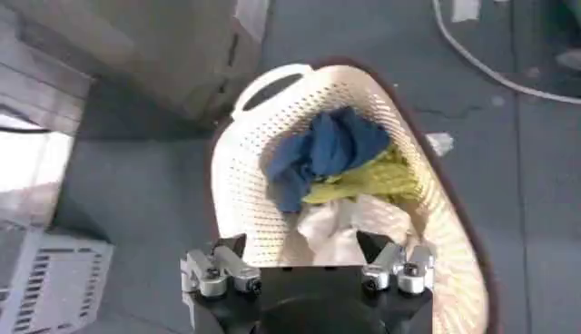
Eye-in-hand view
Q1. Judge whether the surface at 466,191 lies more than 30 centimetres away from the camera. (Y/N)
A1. Y

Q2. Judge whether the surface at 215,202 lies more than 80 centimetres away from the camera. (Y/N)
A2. N

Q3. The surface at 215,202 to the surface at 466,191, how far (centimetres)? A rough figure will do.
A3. Somewhere around 39 centimetres.

